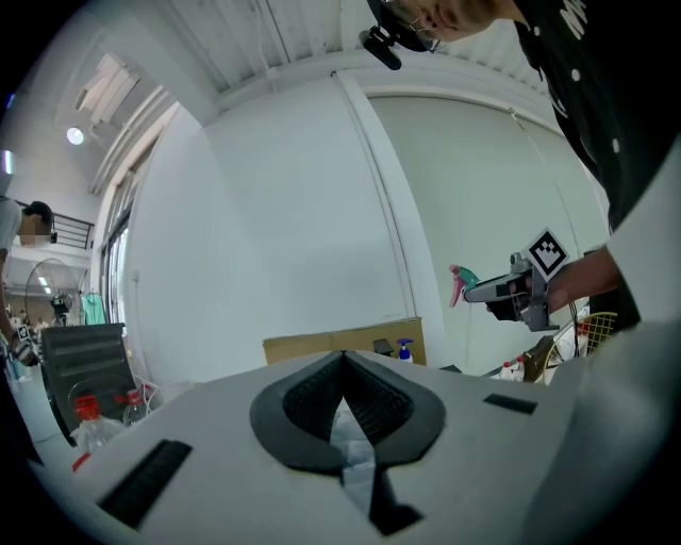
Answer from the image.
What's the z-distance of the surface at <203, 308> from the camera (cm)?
About 65.6cm
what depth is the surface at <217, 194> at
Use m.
About 0.708m
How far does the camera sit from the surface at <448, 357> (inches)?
About 19.8in
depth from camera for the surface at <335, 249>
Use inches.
About 23.9in
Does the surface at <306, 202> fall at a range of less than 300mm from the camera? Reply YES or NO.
NO
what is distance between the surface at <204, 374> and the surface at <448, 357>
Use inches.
About 46.5in
